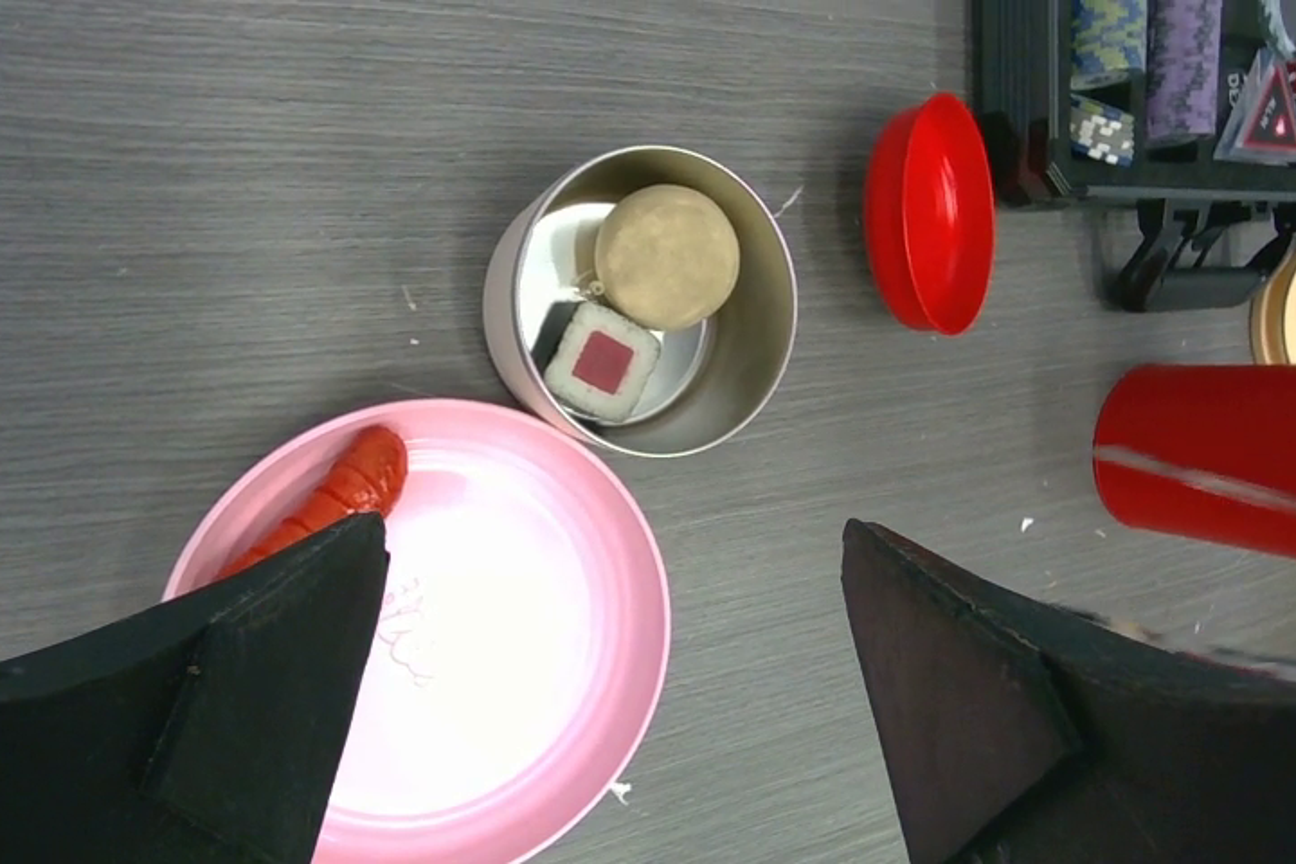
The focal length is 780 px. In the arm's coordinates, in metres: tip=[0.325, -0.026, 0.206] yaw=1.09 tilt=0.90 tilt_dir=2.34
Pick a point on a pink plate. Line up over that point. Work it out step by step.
Pink plate: at (510, 688)
Spot straight below the gripper: (451, 467)
Gap right in the picture ≈ 0.026 m
Gap up in the picture ≈ -0.098 m
Picture right, in the arm's axes = (cos(yaw), sin(yaw)) = (cos(1.09), sin(1.09)) = (0.462, 0.887)
Picture up, in the arm's axes = (-sin(yaw), cos(yaw)) = (-0.887, 0.462)
Move = gap right × picture right + gap up × picture up = 0.026 × (0.462, 0.887) + (-0.098) × (-0.887, 0.462) = (0.099, -0.022) m
New position = tip + move = (0.325, -0.026) + (0.099, -0.022) = (0.424, -0.048) m
Length of the move = √(0.099² + (-0.022)²) = 0.101 m
Lined up before moving (within 0.02 m)? 0.101 ≥ 0.02, so no
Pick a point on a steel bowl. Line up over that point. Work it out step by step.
Steel bowl: at (722, 364)
Spot straight below the gripper: (451, 467)
Gap right in the picture ≈ 0.119 m
Gap up in the picture ≈ 0.045 m
Picture right, in the arm's axes = (cos(yaw), sin(yaw)) = (cos(1.09), sin(1.09)) = (0.462, 0.887)
Picture up, in the arm's axes = (-sin(yaw), cos(yaw)) = (-0.887, 0.462)
Move = gap right × picture right + gap up × picture up = 0.119 × (0.462, 0.887) + 0.045 × (-0.887, 0.462) = (0.015, 0.126) m
New position = tip + move = (0.325, -0.026) + (0.015, 0.126) = (0.340, 0.100) m
Length of the move = √(0.015² + 0.126²) = 0.127 m
Lined up before moving (within 0.02 m)? 0.127 ≥ 0.02, so no
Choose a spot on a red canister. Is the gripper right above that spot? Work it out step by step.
Red canister: at (1242, 449)
Spot straight below the gripper: (451, 467)
Gap right in the picture ≈ 0.392 m
Gap up in the picture ≈ 0.005 m
Picture right, in the arm's axes = (cos(yaw), sin(yaw)) = (cos(1.09), sin(1.09)) = (0.462, 0.887)
Picture up, in the arm's axes = (-sin(yaw), cos(yaw)) = (-0.887, 0.462)
Move = gap right × picture right + gap up × picture up = 0.392 × (0.462, 0.887) + 0.005 × (-0.887, 0.462) = (0.177, 0.350) m
New position = tip + move = (0.325, -0.026) + (0.177, 0.350) = (0.502, 0.324) m
Length of the move = √(0.177² + 0.350²) = 0.392 m
Lined up (within 0.02 m)? 0.392 ≥ 0.02, so no
